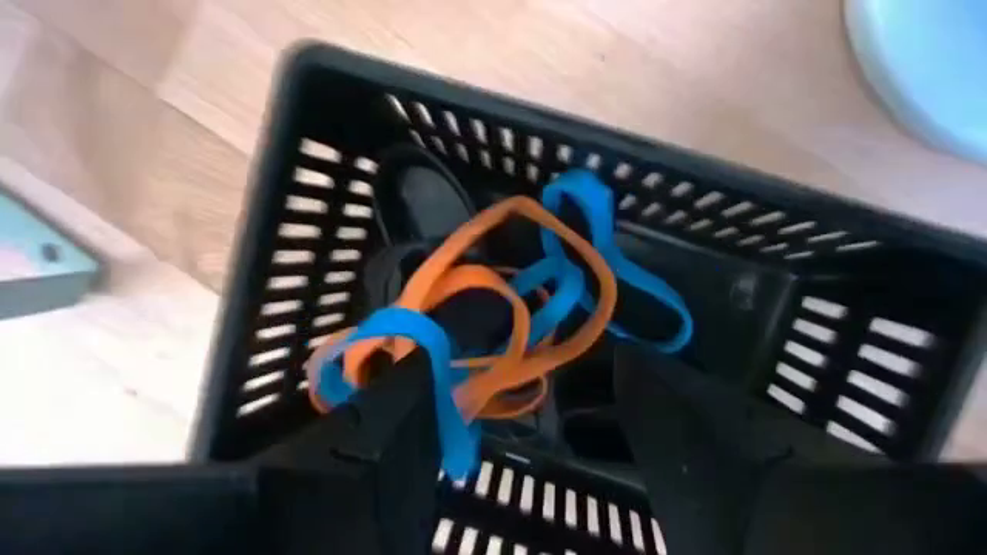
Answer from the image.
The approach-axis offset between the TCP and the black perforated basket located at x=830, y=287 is 30 mm.
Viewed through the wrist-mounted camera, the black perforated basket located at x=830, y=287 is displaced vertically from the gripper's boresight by 5 mm up.
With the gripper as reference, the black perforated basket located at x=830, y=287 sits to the right.
